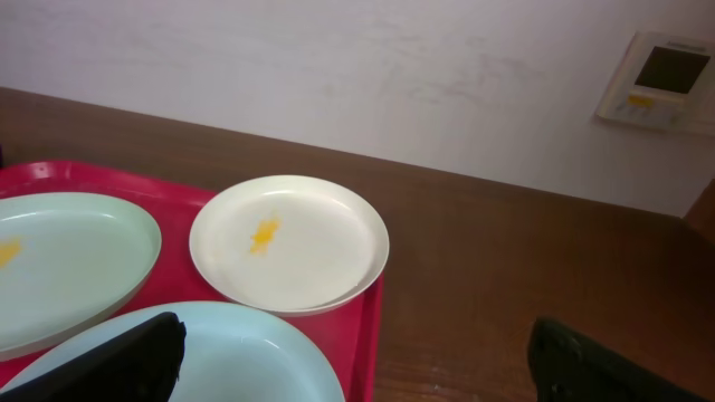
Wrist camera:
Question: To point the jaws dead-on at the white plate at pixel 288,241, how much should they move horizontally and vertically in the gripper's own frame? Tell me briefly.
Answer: Go 68 mm left and 119 mm down.

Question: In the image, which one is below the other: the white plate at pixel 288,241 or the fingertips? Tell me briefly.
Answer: In the image, the fingertips are below the white plate at pixel 288,241.

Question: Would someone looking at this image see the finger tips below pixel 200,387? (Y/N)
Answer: N.

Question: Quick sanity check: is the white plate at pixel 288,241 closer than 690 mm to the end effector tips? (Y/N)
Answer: Y

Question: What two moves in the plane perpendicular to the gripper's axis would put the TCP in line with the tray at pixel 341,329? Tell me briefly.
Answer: The gripper should go 12 mm left and 147 mm down.

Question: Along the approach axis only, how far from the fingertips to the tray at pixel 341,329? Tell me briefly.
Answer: Around 152 mm to go.

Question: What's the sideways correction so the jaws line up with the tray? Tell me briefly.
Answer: It comes to 12 mm left.

